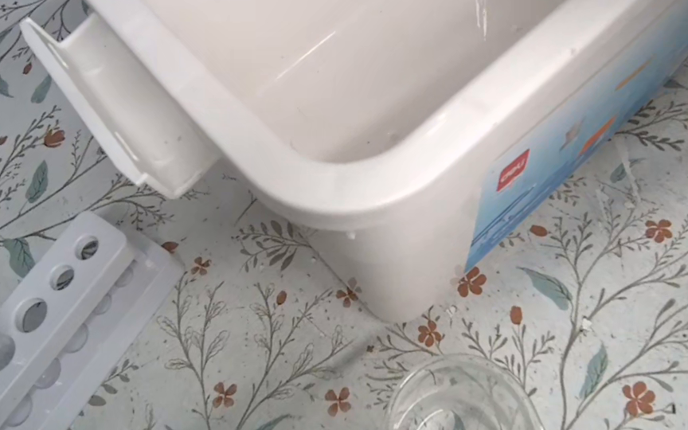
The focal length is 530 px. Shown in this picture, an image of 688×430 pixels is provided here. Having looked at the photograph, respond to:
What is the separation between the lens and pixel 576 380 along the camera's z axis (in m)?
0.259

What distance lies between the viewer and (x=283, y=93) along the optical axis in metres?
0.370

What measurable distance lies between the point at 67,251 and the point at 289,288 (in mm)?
119

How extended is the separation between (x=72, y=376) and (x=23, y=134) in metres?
0.192

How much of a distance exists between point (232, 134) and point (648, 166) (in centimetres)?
26.1

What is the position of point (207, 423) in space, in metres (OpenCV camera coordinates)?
(-0.072, 0.103, 0.280)

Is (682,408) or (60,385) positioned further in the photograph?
(60,385)

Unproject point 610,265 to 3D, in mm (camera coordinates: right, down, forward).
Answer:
(143, 26, 282)

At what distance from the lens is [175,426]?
283 millimetres

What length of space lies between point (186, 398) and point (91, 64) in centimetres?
17.0

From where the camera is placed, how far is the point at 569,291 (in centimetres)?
27.9

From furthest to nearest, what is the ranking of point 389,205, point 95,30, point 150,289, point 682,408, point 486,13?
point 486,13
point 150,289
point 682,408
point 95,30
point 389,205

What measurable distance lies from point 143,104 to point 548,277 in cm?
21.5

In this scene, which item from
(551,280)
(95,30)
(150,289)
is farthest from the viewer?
(150,289)

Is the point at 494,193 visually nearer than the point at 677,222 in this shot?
Yes

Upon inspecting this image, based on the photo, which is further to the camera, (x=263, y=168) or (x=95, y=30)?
(x=95, y=30)

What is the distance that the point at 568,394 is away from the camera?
0.256 m

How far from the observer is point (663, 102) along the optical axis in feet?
1.057

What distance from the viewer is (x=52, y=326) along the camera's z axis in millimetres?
267

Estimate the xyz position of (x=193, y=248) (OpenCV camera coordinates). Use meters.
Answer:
(-0.092, 0.020, 0.331)

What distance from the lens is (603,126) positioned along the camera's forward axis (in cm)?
26.8

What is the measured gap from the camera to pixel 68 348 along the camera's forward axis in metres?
0.298

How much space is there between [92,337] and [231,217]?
10.0cm
